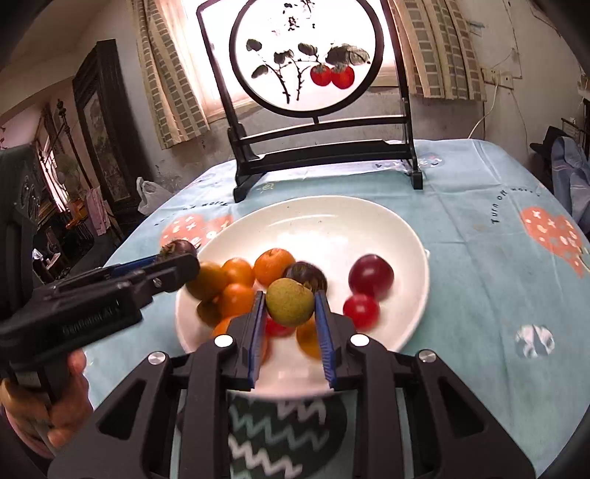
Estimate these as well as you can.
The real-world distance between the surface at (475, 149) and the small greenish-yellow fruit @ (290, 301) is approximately 569 millimetres.
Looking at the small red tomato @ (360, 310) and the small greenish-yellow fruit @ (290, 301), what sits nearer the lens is the small greenish-yellow fruit.
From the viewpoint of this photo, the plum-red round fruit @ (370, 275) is 175 millimetres away.
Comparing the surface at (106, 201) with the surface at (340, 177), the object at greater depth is the surface at (106, 201).
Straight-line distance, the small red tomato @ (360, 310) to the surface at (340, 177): 312 millimetres.
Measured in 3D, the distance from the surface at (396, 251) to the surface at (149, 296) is 218 millimetres.
